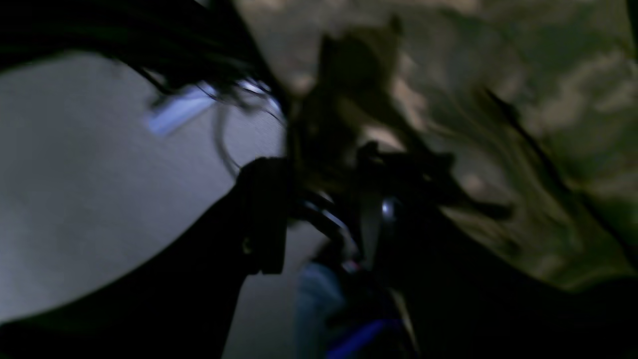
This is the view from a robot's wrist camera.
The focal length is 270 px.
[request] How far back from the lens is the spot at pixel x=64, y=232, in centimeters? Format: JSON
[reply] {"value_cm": 19.3}
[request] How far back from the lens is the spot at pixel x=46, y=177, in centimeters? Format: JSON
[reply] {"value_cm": 17.6}
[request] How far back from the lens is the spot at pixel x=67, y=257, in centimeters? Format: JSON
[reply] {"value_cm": 20.2}
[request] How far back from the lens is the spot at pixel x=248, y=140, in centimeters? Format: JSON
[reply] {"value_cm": 17.0}
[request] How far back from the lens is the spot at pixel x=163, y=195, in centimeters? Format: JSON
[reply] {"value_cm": 18.4}
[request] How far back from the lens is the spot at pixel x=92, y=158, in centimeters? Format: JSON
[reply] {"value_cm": 17.3}
